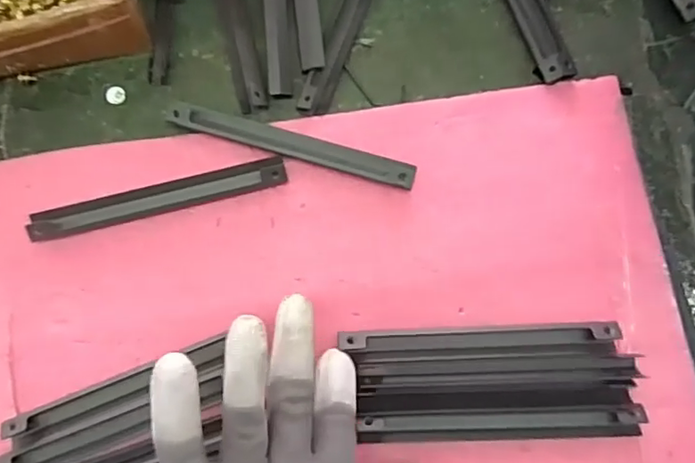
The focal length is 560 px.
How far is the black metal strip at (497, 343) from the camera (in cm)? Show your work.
Endpoints: (339, 347), (622, 334)
True size ≈ 15.3 cm
Apparent size = √((622 − 339)² + (347 − 334)²) = 283 px
Distance from the camera = focal length × true size / apparent size = 560 × 15.3 / 283 = 30.3 cm
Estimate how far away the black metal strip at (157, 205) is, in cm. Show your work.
Endpoints: (26, 230), (286, 169)
True size ≈ 15.3 cm
Apparent size = √((286 − 26)² + (230 − 169)²) = 267 px
Distance from the camera = focal length × true size / apparent size = 560 × 15.3 / 267 = 32.1 cm
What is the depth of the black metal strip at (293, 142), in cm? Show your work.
Endpoints: (170, 111), (414, 179)
True size ≈ 14.6 cm
Apparent size = √((414 − 170)² + (179 − 111)²) = 253 px
Distance from the camera = focal length × true size / apparent size = 560 × 14.6 / 253 = 32.3 cm
